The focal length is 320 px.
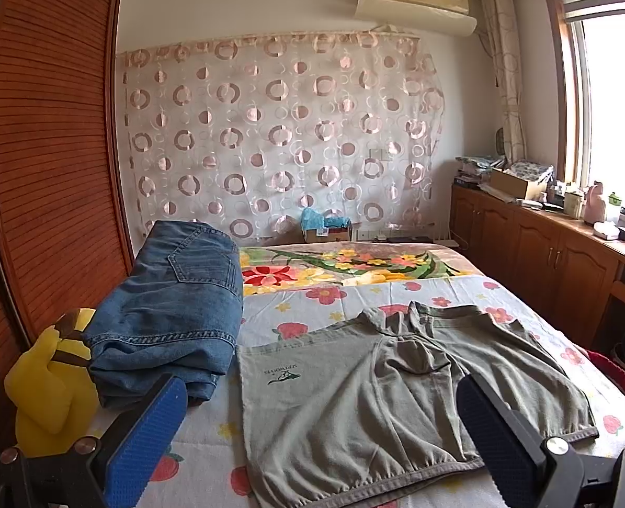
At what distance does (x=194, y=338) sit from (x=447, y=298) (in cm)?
42.2

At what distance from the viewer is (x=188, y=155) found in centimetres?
201.3

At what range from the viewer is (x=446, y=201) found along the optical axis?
7.453 feet

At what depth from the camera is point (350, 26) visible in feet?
5.971

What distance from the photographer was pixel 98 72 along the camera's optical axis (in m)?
0.891

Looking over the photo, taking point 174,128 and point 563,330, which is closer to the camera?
point 563,330

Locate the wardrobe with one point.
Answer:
[14,198]

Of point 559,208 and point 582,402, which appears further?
point 559,208

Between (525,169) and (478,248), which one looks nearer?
(525,169)

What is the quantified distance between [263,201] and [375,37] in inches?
55.73

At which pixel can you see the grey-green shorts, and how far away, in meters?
(381,407), 0.306 meters

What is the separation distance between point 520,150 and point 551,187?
418mm

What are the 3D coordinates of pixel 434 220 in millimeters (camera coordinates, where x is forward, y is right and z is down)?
(2305, 911, -265)

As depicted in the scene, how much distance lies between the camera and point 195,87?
1.863 metres

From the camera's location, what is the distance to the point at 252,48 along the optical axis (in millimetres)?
1824

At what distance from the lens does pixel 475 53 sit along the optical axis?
190.7 centimetres

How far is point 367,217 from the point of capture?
7.433ft

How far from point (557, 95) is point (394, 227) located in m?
1.539

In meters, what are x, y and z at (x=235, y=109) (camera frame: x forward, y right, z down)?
(1.950, -0.507, -0.968)

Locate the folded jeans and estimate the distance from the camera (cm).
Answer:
(171, 314), 33.6 cm
